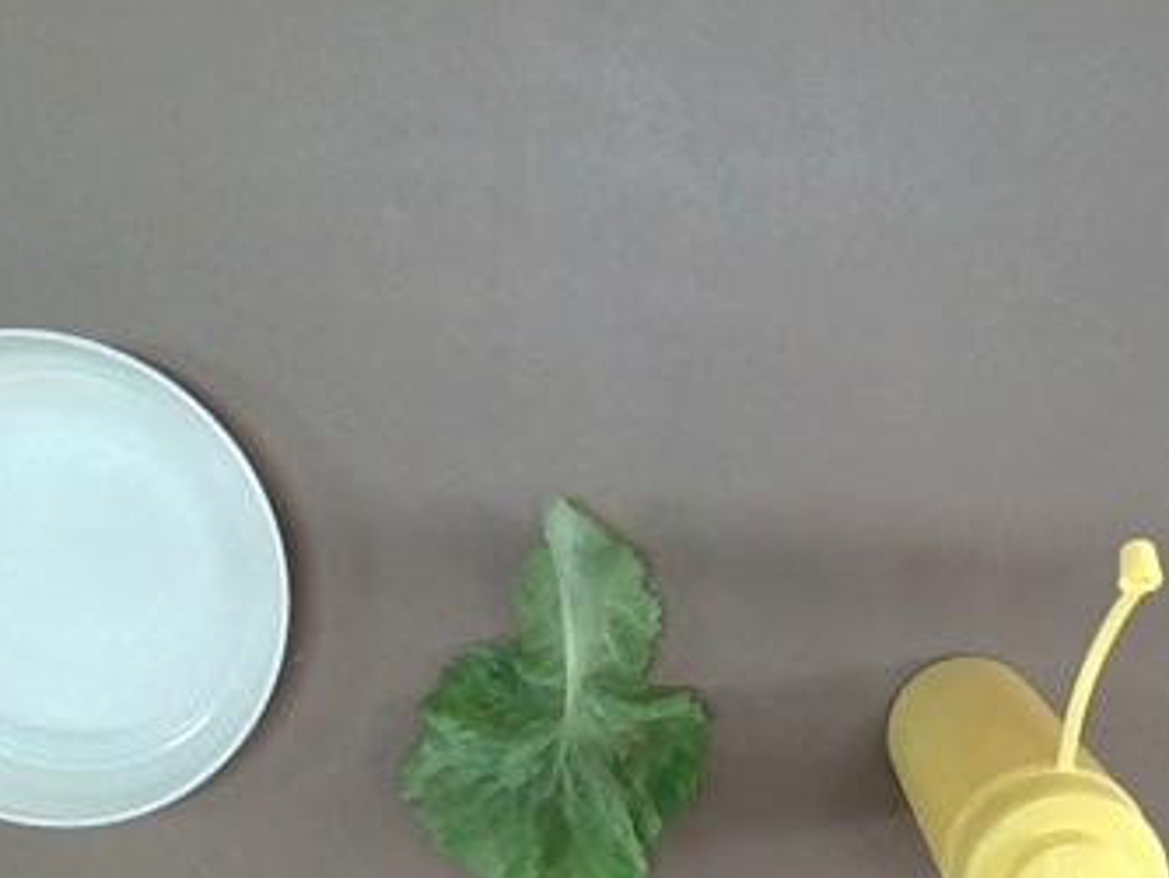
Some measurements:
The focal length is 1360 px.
**From the camera's view, the leaf is on which side of the yellow squeeze bottle @ (1048, 851): right or left?**
left

**In standard pixel coordinates, does the yellow squeeze bottle @ (1048, 851) have a larger x-coordinate than the leaf?**
yes

